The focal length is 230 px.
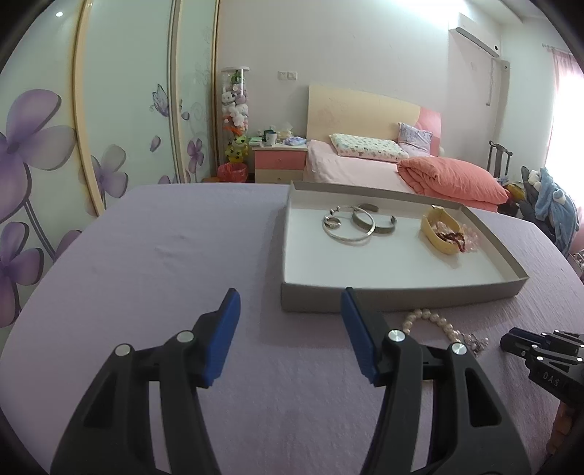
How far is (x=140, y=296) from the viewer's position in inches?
7.14

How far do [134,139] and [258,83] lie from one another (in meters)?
1.426

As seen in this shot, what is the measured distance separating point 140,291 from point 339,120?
2168mm

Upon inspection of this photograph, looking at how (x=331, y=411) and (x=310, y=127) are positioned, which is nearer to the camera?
(x=331, y=411)

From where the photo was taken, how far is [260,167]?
1.879 meters

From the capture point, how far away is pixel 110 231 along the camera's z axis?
26.5cm

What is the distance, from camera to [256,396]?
0.403 feet

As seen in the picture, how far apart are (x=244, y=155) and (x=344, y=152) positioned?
90.0 centimetres

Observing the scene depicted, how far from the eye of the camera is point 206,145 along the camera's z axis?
1773 mm

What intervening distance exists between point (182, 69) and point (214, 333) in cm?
166.0

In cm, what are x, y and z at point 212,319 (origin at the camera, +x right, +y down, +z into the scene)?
(-3.1, 3.2, 8.2)

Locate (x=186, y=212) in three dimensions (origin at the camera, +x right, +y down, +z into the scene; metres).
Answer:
(-0.157, -0.039, 0.312)

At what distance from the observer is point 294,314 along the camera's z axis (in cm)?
18.3

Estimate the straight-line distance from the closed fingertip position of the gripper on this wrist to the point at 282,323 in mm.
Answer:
57

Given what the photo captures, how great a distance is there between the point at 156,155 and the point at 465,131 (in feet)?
10.456

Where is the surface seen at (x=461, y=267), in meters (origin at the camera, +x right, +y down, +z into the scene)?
(0.229, 0.039, 0.235)

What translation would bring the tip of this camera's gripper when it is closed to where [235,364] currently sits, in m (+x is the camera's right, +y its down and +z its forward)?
(-0.040, 0.057, 0.012)

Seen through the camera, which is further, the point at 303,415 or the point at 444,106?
the point at 444,106

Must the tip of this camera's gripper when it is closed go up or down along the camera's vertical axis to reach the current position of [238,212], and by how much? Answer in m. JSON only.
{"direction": "up", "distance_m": 0.073}

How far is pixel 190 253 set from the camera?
9.45 inches

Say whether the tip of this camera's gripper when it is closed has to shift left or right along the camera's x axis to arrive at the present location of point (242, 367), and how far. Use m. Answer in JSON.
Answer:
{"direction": "left", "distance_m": 0.034}

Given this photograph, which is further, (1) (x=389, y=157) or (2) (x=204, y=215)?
(1) (x=389, y=157)

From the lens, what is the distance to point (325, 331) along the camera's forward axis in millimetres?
170

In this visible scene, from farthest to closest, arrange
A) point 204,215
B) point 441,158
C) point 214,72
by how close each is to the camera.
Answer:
point 214,72 > point 441,158 > point 204,215

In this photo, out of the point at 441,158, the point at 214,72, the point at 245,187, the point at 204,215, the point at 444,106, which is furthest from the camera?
the point at 444,106

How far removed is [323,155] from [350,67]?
1.039m

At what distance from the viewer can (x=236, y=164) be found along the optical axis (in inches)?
76.57
